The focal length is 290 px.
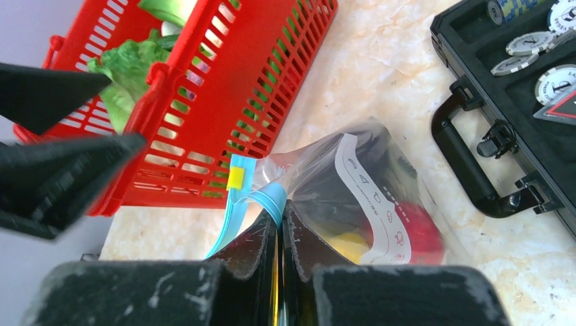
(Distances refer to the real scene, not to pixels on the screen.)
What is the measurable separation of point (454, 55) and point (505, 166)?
0.134 metres

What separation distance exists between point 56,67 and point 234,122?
0.305 m

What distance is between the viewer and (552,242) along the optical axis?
0.281 metres

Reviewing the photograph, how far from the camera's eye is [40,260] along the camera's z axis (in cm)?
61.4

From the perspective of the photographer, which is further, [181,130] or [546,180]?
[181,130]

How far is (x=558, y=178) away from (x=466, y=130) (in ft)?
0.363

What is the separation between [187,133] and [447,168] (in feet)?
0.996

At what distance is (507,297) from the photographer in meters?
0.287

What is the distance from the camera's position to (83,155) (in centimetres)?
19.2

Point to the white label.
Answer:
[366,197]

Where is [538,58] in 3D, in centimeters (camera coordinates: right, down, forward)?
(24.5, -10.4, 28.4)

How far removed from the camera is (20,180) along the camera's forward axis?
171mm

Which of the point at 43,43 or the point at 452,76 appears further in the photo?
the point at 43,43

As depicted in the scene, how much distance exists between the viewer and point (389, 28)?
436mm

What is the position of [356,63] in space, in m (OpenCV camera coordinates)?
(0.105, -0.155, 0.447)

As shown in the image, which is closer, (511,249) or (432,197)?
(511,249)

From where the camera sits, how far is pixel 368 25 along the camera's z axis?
1.496 ft

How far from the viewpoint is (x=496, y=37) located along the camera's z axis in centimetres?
30.9
